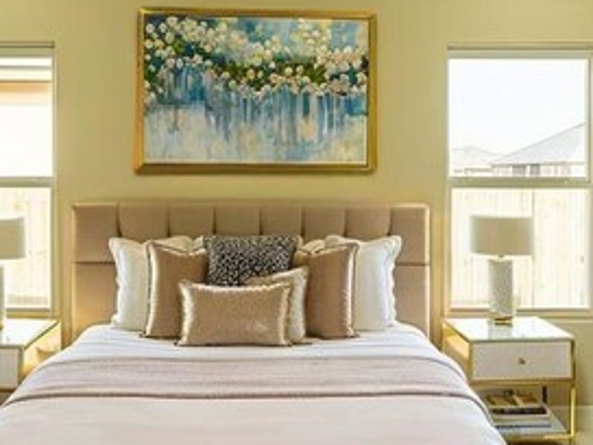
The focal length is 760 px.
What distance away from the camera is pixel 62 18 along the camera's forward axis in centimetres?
405

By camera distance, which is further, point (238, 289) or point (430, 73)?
point (430, 73)

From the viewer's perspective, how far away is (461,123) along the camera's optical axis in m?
4.26

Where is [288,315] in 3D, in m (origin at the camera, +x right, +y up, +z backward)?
(-0.03, -0.41, -3.43)

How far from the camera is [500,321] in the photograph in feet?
13.3

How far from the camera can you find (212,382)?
283 cm

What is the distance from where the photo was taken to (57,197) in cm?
413

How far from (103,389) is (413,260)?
1898mm

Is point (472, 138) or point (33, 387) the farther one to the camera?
point (472, 138)

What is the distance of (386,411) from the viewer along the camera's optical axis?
256 centimetres

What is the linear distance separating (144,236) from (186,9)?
1242 millimetres

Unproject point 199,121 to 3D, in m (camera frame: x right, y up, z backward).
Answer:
(-0.53, 0.56, -4.09)

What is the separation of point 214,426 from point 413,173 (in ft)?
7.08

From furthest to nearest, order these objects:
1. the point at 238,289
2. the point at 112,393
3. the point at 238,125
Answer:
1. the point at 238,125
2. the point at 238,289
3. the point at 112,393

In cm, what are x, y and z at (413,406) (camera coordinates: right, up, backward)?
(39, -61, -261)

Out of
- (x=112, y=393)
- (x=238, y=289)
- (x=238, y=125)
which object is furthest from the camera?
(x=238, y=125)

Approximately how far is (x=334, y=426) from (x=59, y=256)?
2.30 meters

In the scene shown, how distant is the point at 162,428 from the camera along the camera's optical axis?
2.40 m

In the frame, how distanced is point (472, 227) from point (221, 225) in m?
1.31

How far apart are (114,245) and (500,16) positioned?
94.6 inches

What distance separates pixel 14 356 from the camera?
11.8 feet

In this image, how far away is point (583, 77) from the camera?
14.0ft

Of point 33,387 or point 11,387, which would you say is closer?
point 33,387
